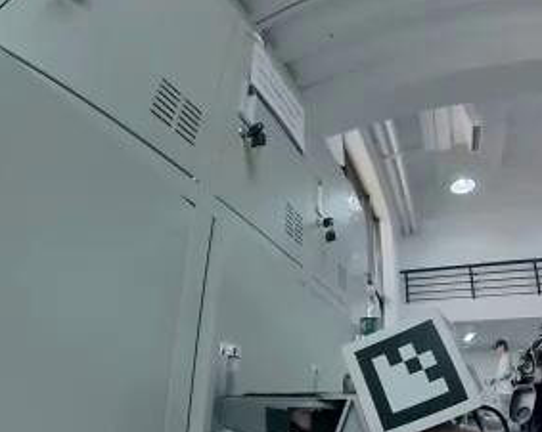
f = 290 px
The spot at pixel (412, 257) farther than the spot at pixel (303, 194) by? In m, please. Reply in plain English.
Approximately 5.63 m.
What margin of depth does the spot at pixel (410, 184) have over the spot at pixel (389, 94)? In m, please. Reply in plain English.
My estimate is 4.34 m.
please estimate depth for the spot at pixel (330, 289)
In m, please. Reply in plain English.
Depth: 0.65 m.
